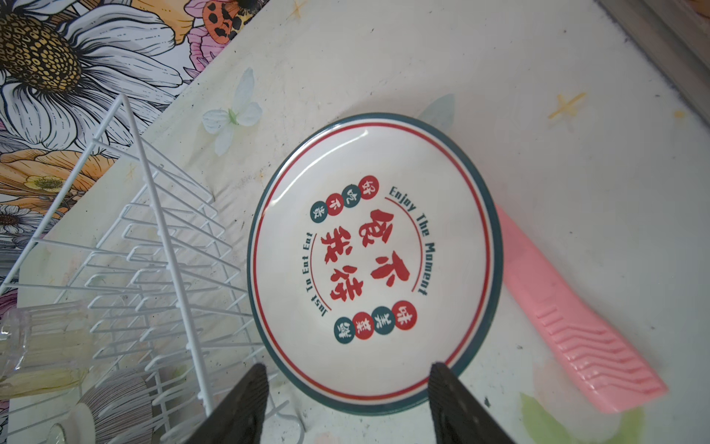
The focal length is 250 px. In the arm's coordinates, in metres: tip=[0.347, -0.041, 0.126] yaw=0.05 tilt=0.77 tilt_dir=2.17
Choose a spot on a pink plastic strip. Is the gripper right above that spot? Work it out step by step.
Pink plastic strip: at (576, 326)
Spot straight below the gripper: (404, 332)
Gap right in the picture ≈ 0.098 m
Gap up in the picture ≈ 0.008 m
Picture right, in the arm's axes = (cos(yaw), sin(yaw)) = (cos(0.05), sin(0.05)) = (0.999, 0.050)
Picture up, in the arm's axes = (-sin(yaw), cos(yaw)) = (-0.050, 0.999)
Move = gap right * picture right + gap up * picture up = 0.098 * (0.999, 0.050) + 0.008 * (-0.050, 0.999) = (0.098, 0.013) m
Target = tip + move = (0.347, -0.041) + (0.098, 0.013) = (0.445, -0.028) m
Distance to move = sqrt(0.098^2 + 0.013^2) = 0.099 m
Lined up (within 0.02 m)? 0.099 >= 0.02, so no
